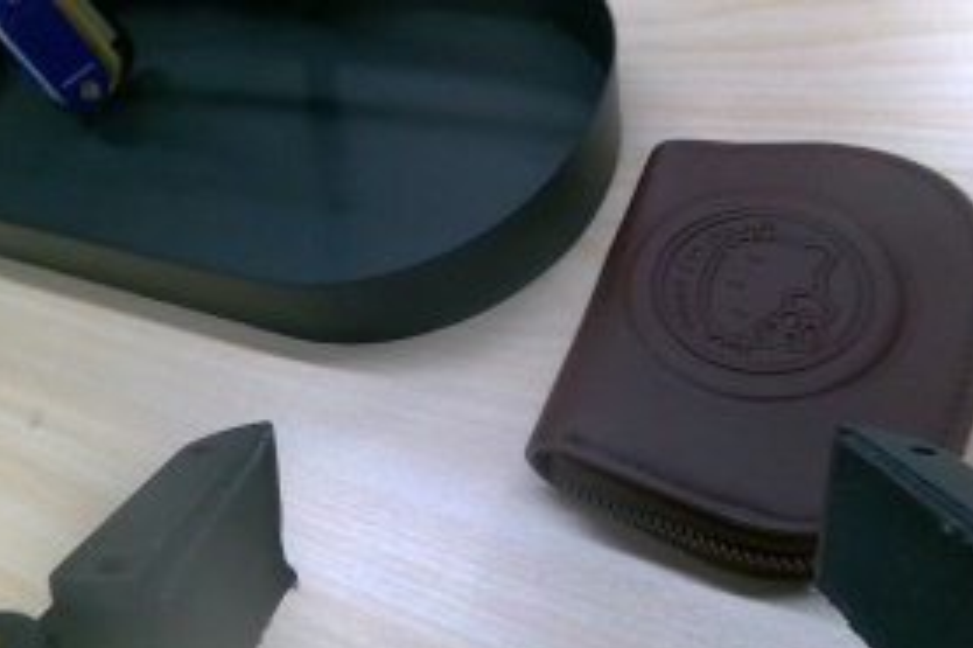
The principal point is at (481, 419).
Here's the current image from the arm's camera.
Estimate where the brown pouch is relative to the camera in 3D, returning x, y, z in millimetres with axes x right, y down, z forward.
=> (68, -22, 169)
